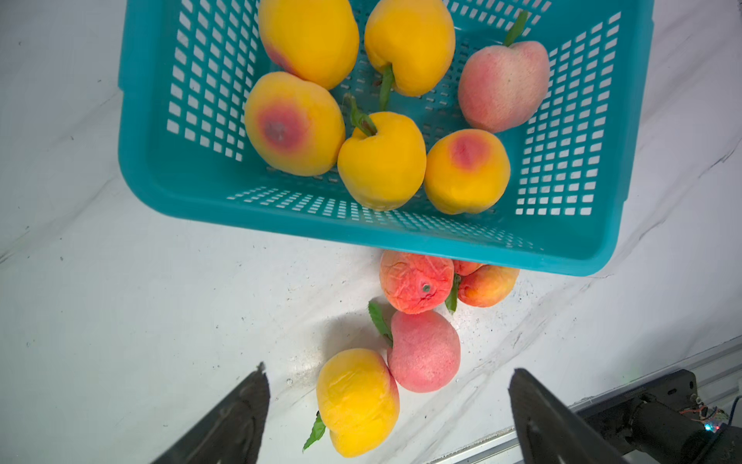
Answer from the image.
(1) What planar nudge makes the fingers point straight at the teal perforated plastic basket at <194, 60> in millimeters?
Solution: 125 mm to the left, then 106 mm up
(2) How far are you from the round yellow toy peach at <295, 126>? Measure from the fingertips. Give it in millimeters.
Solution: About 165 mm
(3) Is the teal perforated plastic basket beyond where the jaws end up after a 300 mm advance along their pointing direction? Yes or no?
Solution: No
